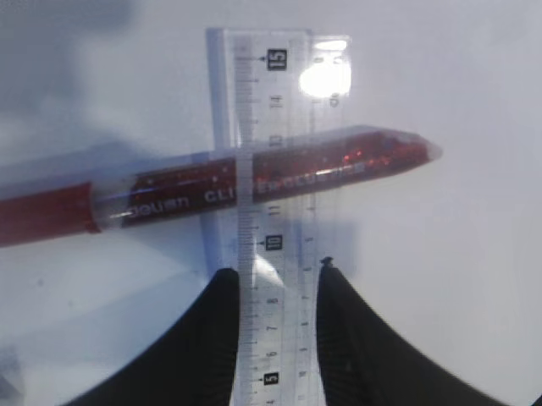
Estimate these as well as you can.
The lateral and vertical move bringing the gripper in line with the red glitter glue pen seen at (255, 181) is 0.7 centimeters left and 3.4 centimeters up.
